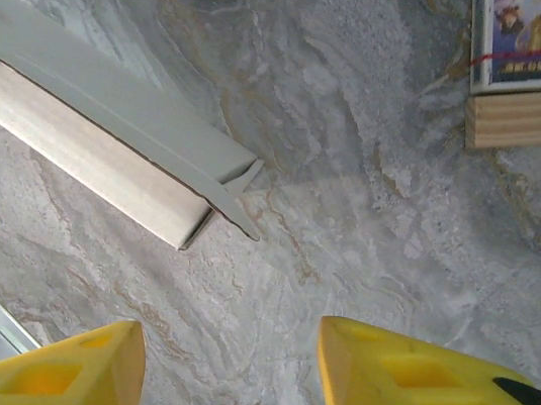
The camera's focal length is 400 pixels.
Checking alignment with the printed packet at <514, 11>: does the arm go left or right?
A. right B. left
Answer: A
to point at the wooden block at <508, 120> how must the gripper move in left right and up down
A. right 16 centimeters / up 1 centimeter B. left 16 centimeters / up 1 centimeter
Answer: A
Tell me whether the printed packet at <514, 11> is above or below the gripper axis in the wrist view, and how far.
A. down 7 centimeters B. up 7 centimeters
Answer: B
From the tips of the fingers, how far forward along the approach axis is the wooden block at <508, 120>?
A. 15 centimeters B. 7 centimeters
Answer: A
Ignoring left-right and up-down, how far ahead of the fingers along the approach axis is the printed packet at <514, 11>?
A. 34 centimeters B. 16 centimeters
Answer: B
